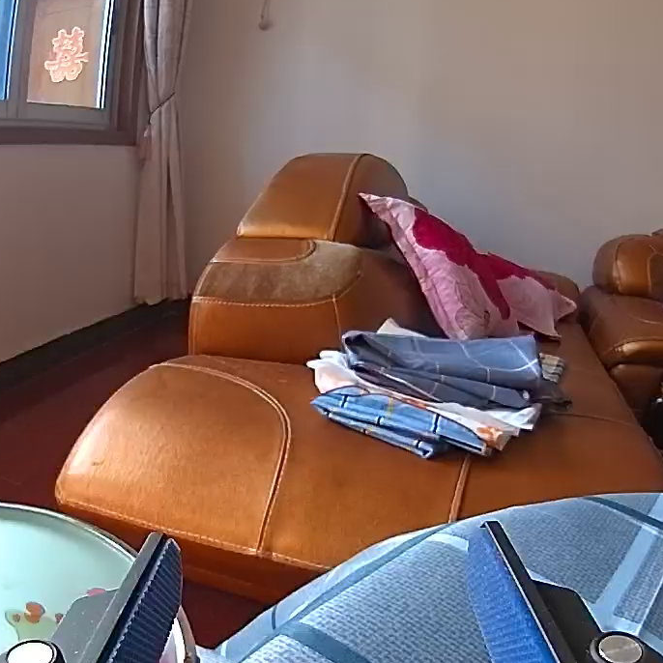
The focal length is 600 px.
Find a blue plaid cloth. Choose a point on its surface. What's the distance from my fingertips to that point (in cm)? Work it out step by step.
Where the fingertips would meet: at (323, 553), depth ≈ 12.9 cm
Blue plaid cloth: at (424, 432), depth ≈ 87.3 cm
Forward = object depth − fingertip depth = 87.3 − 12.9 = 74.4 cm
Right of the fingertips ≈ 15.7 cm
Down from the fingertips ≈ 2.8 cm
Distance = √(forward² + right² + down²) = √(74.4² + 15.7² + 2.8²) = 76.1 cm
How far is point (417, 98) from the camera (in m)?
2.338
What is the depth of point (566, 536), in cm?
30.3
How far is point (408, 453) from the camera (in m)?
0.877
